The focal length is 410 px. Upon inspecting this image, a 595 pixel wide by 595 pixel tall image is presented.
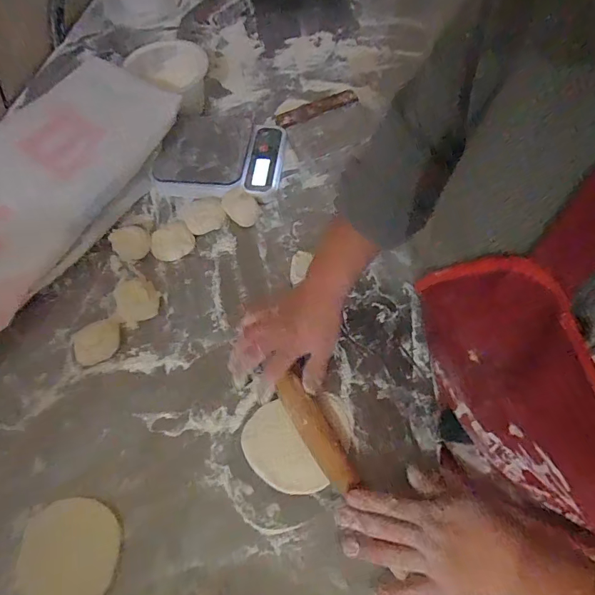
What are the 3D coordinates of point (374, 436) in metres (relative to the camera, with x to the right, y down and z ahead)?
(0.082, 0.152, 0.466)

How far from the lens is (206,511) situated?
0.433 metres

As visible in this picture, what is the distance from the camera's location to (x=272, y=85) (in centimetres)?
71.6

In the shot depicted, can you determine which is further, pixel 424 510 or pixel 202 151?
pixel 202 151

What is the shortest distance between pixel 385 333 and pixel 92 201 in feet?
1.455

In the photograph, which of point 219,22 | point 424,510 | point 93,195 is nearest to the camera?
point 424,510

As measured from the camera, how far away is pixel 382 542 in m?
0.390

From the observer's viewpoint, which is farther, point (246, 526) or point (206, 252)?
point (206, 252)

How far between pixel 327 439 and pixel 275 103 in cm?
55.4

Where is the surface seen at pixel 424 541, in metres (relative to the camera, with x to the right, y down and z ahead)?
(0.110, 0.219, 0.385)

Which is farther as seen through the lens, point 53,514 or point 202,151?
point 202,151

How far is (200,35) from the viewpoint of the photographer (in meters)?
0.778

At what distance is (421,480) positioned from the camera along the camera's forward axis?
0.417m

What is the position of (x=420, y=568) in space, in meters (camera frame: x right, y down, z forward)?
(0.105, 0.238, 0.379)

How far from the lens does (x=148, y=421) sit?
471 mm

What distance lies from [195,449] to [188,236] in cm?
28.4

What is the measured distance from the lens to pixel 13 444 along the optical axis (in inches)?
17.94

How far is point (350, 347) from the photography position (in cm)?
51.0

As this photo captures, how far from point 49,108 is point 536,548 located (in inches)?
29.41

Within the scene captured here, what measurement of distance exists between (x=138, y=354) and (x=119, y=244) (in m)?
0.165

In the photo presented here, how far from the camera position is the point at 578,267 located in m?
0.191

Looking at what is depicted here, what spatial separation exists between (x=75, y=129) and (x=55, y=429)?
0.405m

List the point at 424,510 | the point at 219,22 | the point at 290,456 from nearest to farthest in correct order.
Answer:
the point at 424,510 → the point at 290,456 → the point at 219,22
